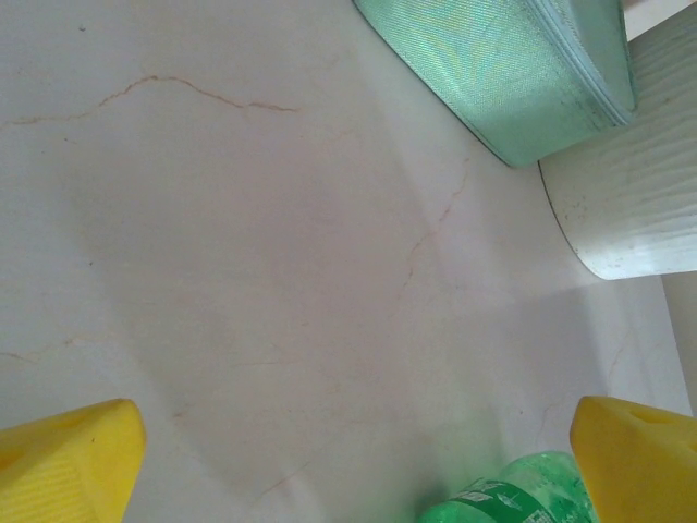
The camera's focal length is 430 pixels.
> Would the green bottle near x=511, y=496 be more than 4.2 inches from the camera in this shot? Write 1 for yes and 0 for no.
1
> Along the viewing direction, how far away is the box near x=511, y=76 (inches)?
I'd say 10.9 inches.
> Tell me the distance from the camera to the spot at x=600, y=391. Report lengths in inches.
15.0 inches, roughly.
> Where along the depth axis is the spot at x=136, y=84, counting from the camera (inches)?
Somewhere near 6.4 inches.
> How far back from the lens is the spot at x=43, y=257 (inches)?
Estimated at 5.1 inches.
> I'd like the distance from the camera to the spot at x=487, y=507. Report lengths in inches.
About 7.1 inches.
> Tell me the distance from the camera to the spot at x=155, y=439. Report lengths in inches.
I'd say 5.5 inches.
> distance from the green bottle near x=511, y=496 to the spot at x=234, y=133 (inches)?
About 8.0 inches, straight-line.
